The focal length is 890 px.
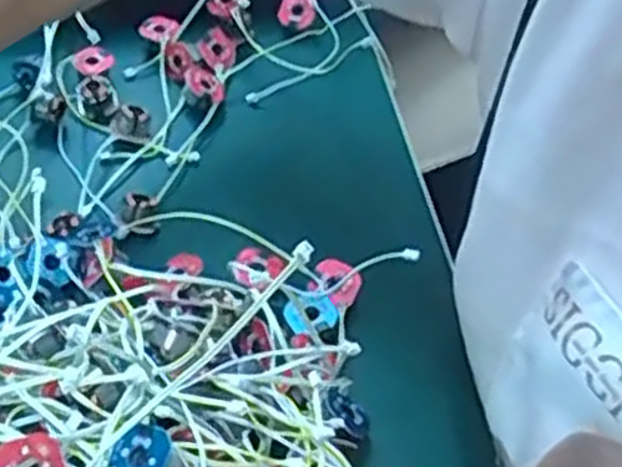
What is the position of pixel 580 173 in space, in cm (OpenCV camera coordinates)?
(6.9, -1.5, 23.7)

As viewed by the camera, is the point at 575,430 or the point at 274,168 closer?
the point at 575,430

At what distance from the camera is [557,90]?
0.783 ft

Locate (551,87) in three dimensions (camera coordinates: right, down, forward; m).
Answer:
(0.062, -0.038, 0.240)

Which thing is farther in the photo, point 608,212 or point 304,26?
point 304,26

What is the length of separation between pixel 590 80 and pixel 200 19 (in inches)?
10.99

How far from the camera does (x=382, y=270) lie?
1.265ft

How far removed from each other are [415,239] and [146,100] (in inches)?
6.34

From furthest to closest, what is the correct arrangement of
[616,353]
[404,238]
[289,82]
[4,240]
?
[289,82] > [404,238] > [4,240] > [616,353]

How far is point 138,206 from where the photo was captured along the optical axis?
374 millimetres

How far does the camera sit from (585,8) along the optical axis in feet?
0.758

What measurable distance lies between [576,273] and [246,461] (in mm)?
108

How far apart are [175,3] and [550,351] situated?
12.11 inches

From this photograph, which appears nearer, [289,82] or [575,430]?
[575,430]

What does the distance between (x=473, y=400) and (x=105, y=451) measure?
0.153 metres

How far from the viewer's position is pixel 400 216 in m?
0.401

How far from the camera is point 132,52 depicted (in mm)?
467

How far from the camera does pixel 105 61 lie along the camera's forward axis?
1.454 feet

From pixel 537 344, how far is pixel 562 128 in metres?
0.059

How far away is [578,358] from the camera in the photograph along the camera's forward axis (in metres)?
0.237

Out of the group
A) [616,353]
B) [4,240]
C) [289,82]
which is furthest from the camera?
[289,82]

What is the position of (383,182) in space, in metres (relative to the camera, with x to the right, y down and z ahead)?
(0.033, -0.023, 0.414)

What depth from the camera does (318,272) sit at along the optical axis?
14.25 inches
